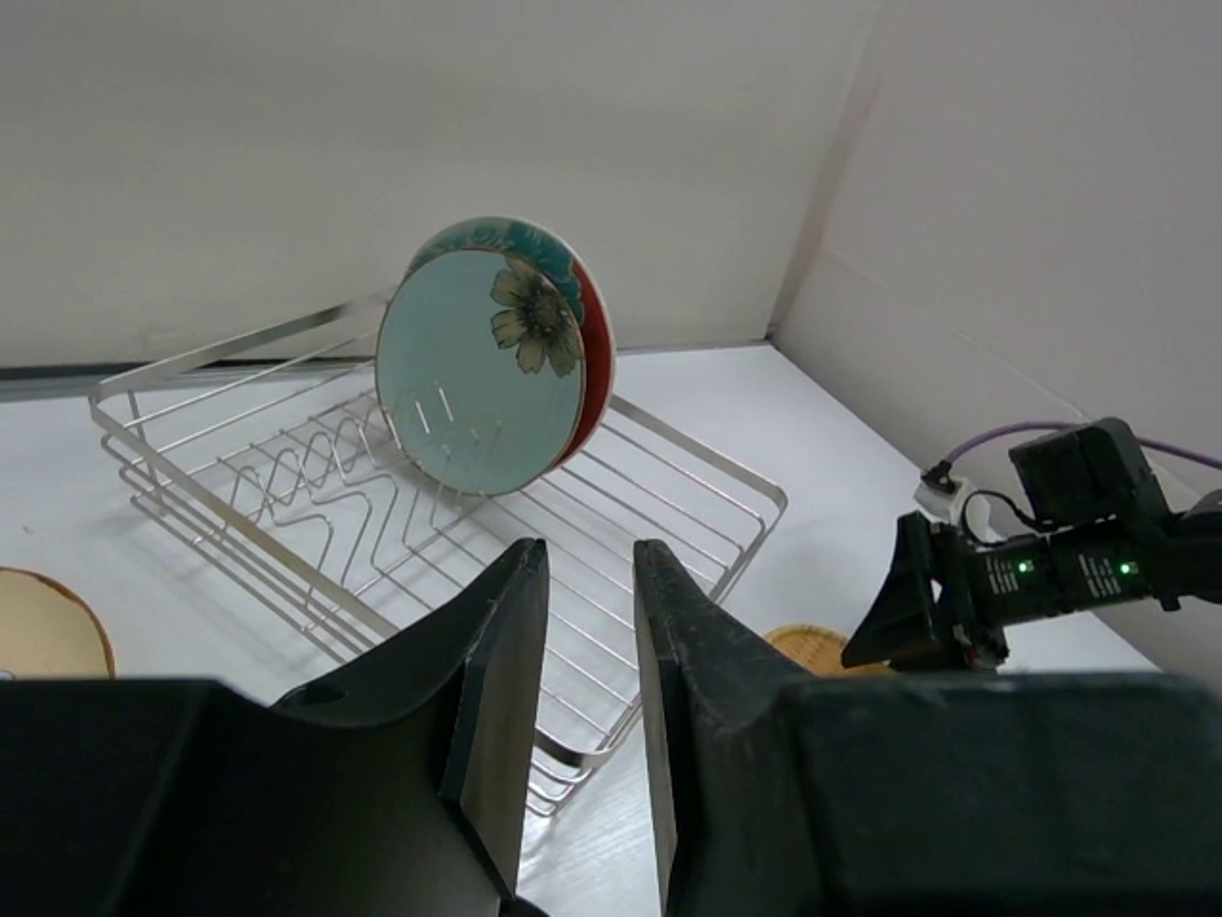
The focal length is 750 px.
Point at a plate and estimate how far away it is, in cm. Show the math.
Pixel: (482, 354)
Endpoints: (471, 491), (489, 247)
Span in the image = √((489 − 471)² + (491 − 247)²) = 245 px
Real span ≈ 19.5 cm
Depth = focal length × real span ÷ span in the image = 750 × 19.5 ÷ 245 = 59.7 cm
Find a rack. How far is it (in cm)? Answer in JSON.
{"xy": [270, 463], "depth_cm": 61.9}
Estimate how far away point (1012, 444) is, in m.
0.871
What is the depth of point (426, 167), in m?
0.703
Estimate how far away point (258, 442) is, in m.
0.636
